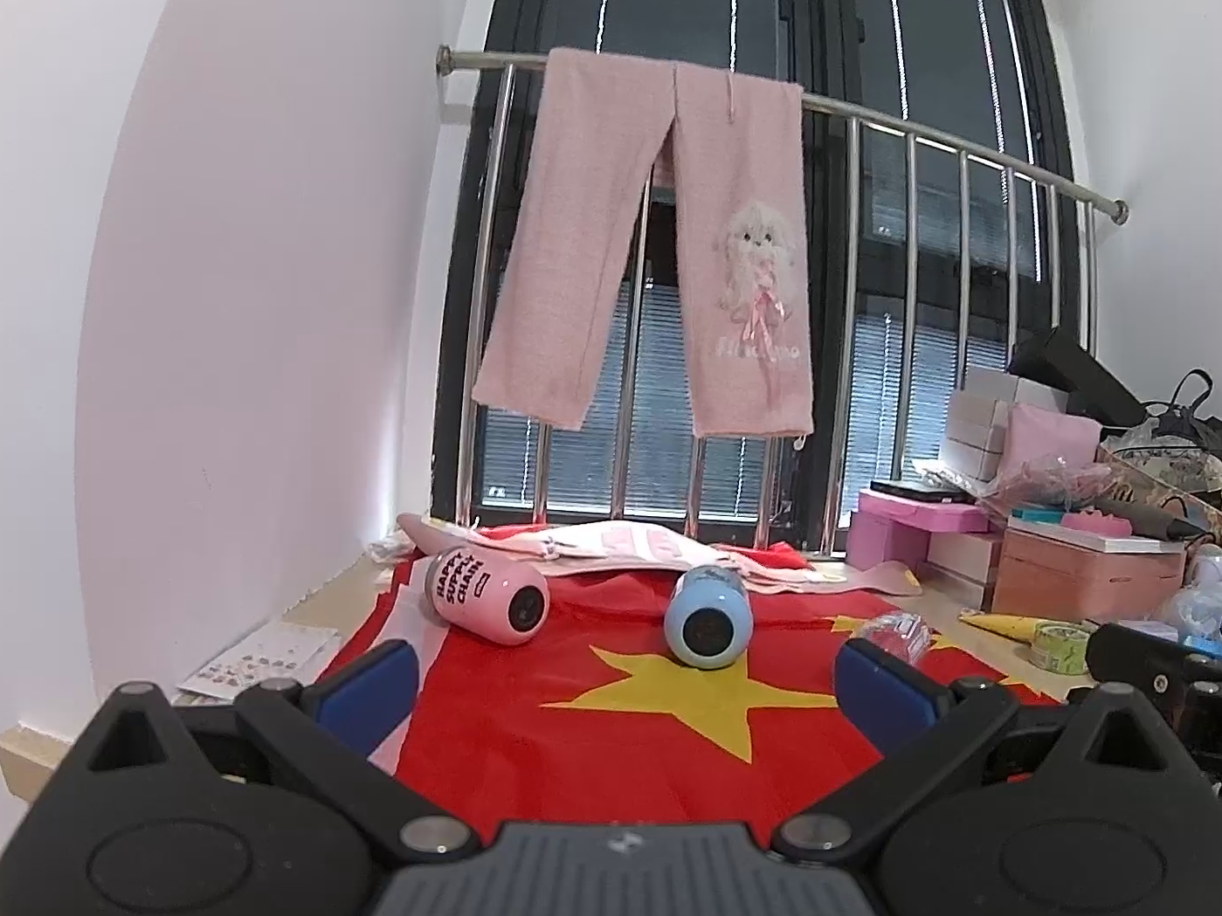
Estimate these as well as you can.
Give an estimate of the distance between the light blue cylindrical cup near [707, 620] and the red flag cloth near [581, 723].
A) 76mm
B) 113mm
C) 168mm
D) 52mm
C
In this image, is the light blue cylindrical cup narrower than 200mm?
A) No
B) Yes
B
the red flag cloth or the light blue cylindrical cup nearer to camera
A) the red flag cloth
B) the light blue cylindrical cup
A
